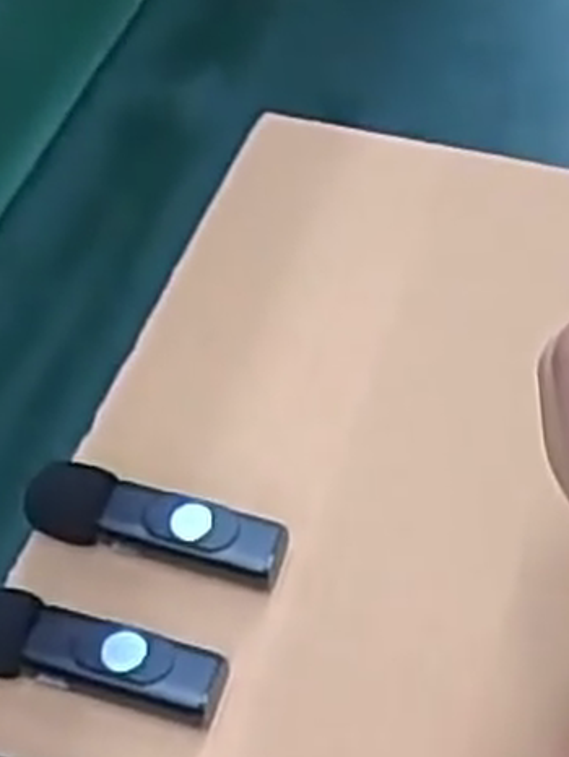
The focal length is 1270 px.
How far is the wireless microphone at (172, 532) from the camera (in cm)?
31.6
